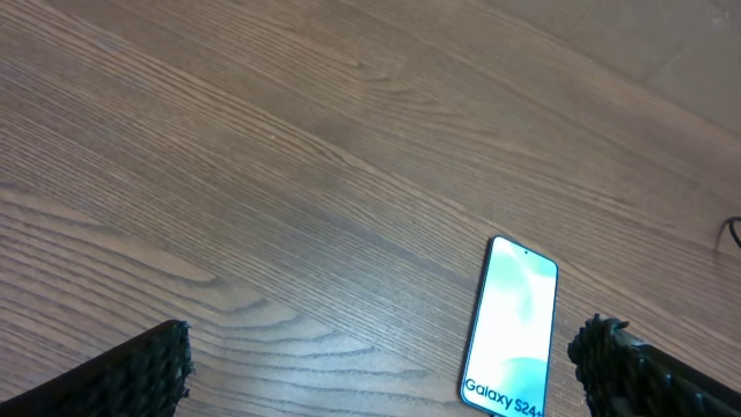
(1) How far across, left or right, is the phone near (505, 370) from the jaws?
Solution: That's 112mm to the right.
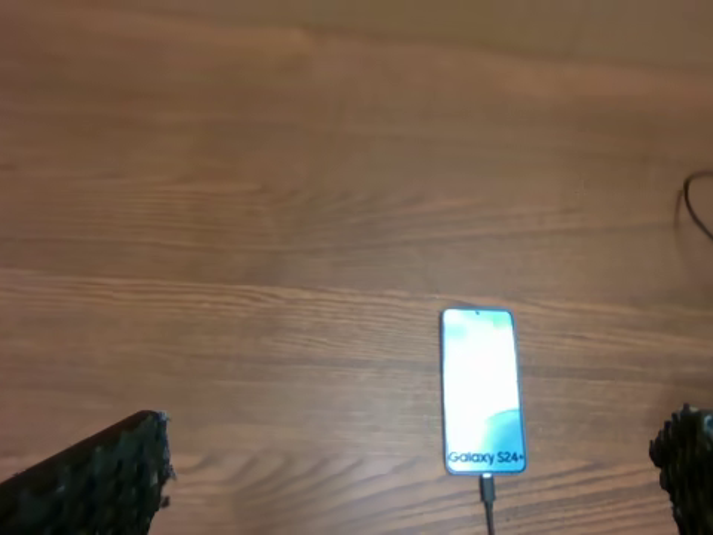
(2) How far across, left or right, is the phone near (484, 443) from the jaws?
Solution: That's 79mm to the right.
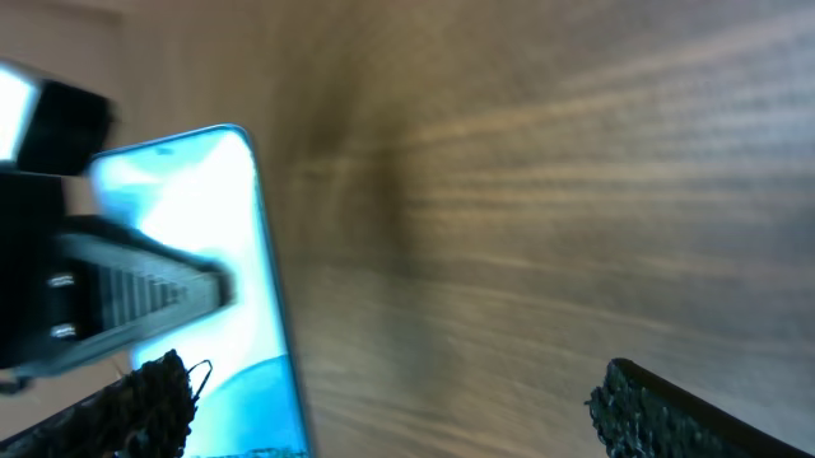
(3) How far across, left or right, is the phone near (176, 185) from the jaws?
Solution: That's 97mm to the left.
